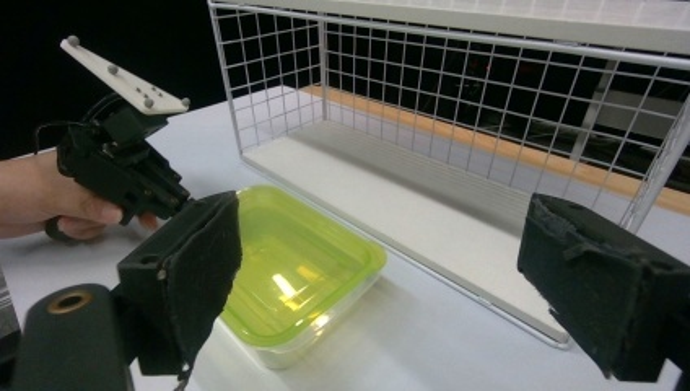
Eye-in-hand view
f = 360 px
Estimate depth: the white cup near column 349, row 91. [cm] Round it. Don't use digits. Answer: not in this picture
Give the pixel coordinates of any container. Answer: column 300, row 277
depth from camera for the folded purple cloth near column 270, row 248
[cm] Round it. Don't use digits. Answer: not in the image
